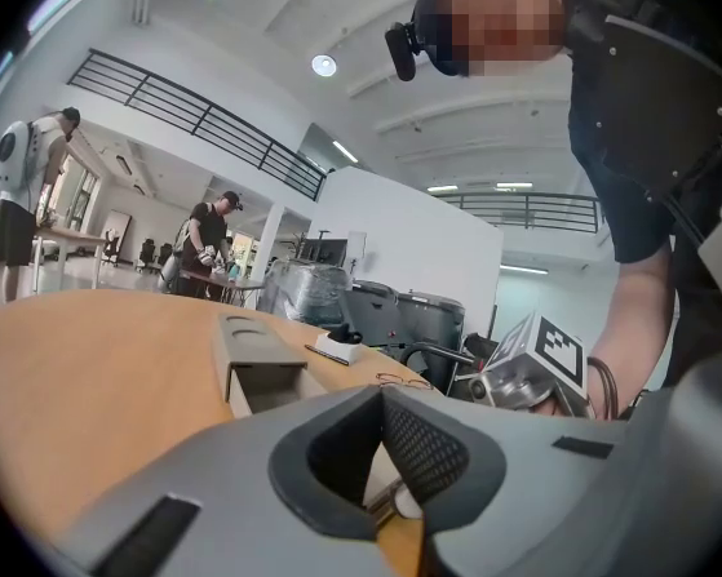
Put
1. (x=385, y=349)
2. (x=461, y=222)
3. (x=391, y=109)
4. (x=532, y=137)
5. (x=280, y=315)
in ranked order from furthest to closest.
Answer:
(x=391, y=109)
(x=532, y=137)
(x=461, y=222)
(x=280, y=315)
(x=385, y=349)

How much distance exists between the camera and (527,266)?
4.123 m

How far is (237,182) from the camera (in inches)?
153.71

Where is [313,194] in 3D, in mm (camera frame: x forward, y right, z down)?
(5643, -1521, -2917)

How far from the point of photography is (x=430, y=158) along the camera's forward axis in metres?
6.599

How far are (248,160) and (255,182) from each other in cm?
62.3

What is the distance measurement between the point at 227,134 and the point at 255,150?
808 mm

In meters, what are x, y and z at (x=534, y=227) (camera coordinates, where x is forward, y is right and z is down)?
(3.221, 3.786, -1.340)

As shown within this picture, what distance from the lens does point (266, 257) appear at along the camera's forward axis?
4.890 metres

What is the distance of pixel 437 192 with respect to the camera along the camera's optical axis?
802.8 cm

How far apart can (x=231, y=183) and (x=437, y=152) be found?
686.4 cm

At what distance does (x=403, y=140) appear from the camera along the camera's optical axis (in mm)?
6235

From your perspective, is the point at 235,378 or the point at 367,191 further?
the point at 367,191

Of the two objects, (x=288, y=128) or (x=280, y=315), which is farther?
(x=288, y=128)

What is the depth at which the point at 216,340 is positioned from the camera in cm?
39.6

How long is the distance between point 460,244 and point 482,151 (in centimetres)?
568.5

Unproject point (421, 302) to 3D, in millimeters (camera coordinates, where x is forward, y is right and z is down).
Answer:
(1818, 586, 140)

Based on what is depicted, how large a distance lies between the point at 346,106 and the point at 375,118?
3.673ft

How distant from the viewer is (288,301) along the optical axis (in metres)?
1.646

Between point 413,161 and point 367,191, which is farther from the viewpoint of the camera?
point 413,161

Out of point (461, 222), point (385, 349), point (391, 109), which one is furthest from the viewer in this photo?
point (391, 109)

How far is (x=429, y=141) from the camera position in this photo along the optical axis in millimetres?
5838

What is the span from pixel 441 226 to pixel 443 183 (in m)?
6.414
